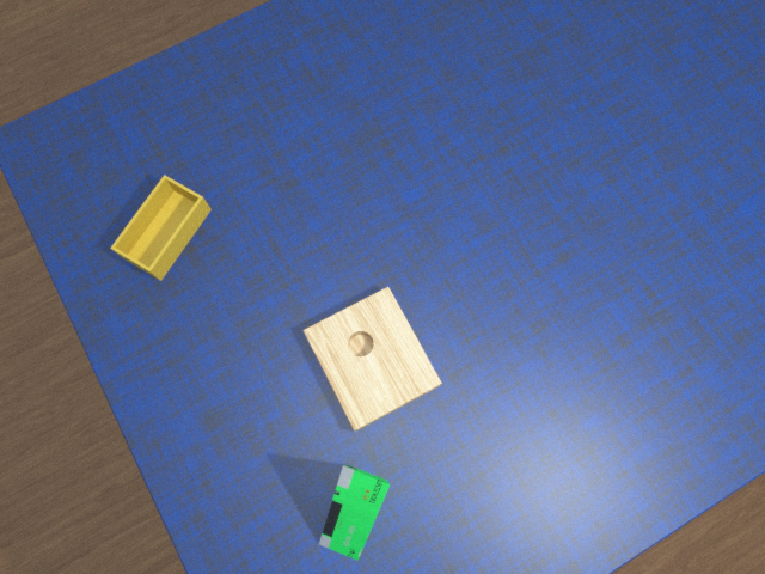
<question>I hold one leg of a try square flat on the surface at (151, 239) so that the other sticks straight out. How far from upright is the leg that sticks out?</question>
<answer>0 degrees</answer>
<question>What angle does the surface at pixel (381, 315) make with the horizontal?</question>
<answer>0 degrees</answer>
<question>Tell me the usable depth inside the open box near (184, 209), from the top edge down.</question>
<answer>3.4 cm</answer>
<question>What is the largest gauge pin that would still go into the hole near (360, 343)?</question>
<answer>2.8 cm</answer>
